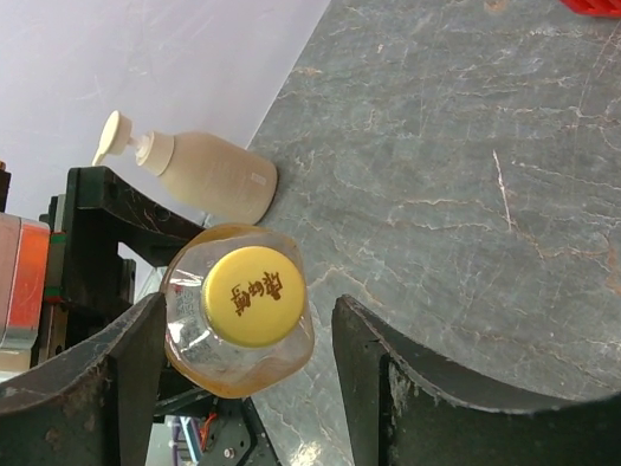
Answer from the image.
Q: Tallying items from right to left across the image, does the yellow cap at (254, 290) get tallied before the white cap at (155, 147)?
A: yes
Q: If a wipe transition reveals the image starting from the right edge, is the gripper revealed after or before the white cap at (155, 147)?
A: before
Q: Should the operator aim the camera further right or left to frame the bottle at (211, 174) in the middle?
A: left
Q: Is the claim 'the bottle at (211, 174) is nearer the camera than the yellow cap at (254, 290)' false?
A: yes
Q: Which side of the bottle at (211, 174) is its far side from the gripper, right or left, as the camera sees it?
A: left
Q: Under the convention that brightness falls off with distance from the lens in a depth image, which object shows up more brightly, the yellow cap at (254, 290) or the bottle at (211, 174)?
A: the yellow cap
